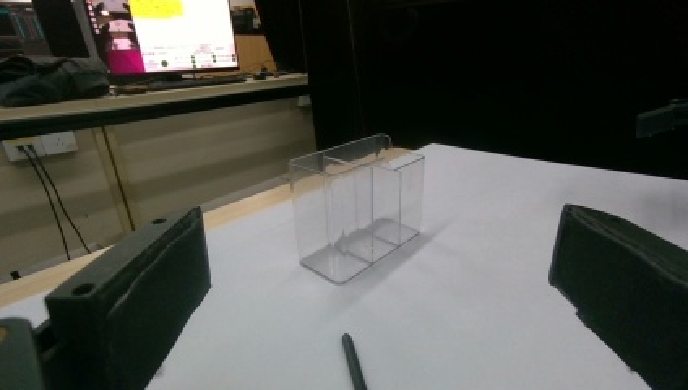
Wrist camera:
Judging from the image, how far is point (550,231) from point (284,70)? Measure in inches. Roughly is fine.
80
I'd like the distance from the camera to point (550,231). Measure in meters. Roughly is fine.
0.37
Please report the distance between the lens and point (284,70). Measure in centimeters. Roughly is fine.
214
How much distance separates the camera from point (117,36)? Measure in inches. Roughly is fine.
60
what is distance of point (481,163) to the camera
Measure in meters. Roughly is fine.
0.59
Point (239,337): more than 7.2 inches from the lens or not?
Yes.
